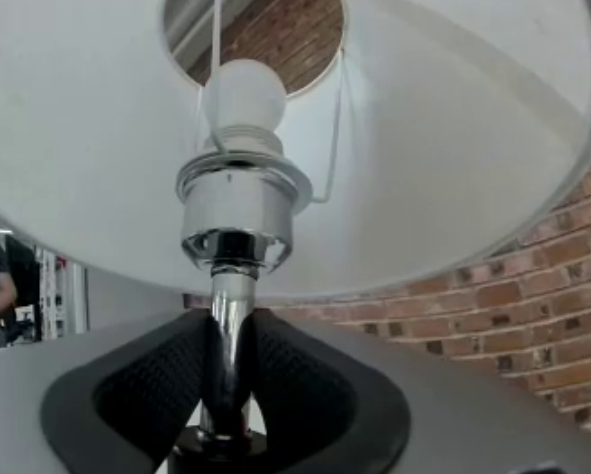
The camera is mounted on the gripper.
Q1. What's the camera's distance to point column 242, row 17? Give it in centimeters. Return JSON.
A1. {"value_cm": 112.2}

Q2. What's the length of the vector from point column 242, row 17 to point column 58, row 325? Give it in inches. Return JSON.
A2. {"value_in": 79.1}

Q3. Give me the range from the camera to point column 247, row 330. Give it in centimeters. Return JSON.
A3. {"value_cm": 10.2}

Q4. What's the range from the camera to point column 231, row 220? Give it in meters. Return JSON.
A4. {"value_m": 0.101}

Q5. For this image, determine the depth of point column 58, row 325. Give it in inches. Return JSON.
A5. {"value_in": 46.2}

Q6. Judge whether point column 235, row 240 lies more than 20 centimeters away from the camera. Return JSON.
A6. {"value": false}

